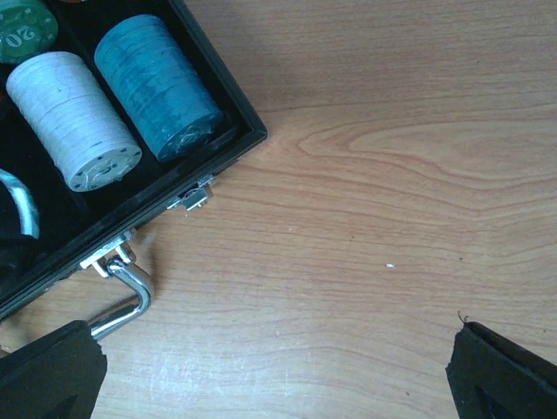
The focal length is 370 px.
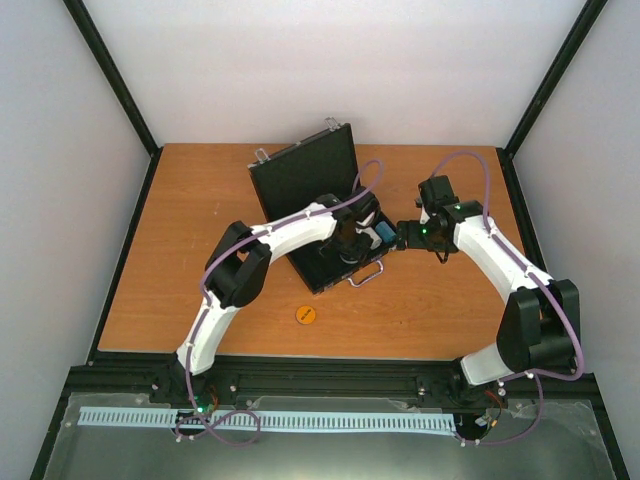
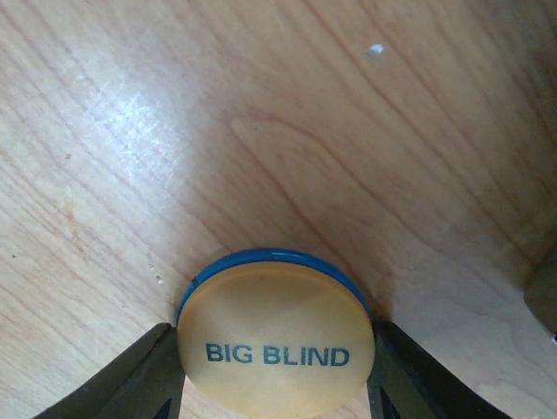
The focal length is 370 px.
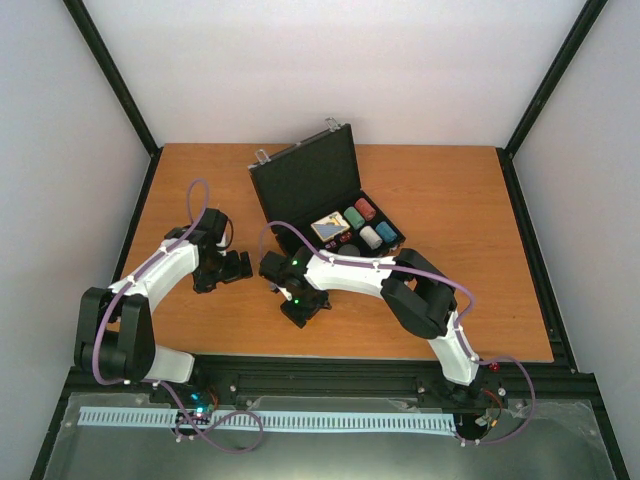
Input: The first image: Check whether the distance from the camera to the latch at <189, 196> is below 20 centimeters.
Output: yes
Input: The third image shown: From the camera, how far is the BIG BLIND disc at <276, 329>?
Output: 8.5 centimeters
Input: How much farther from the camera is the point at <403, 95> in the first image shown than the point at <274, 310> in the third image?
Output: 11.2 centimeters
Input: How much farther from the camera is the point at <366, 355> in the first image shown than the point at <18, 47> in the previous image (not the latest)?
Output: 13.6 centimeters
